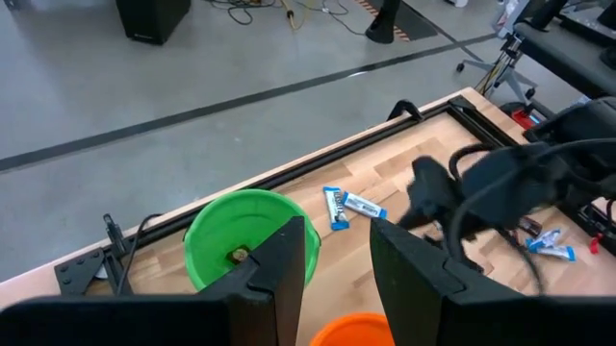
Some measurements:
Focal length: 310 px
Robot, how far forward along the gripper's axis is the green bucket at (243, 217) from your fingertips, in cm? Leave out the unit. 32.4
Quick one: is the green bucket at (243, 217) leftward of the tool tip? Yes.
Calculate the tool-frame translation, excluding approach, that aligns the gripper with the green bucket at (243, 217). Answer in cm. left 11.3 and down 16.4
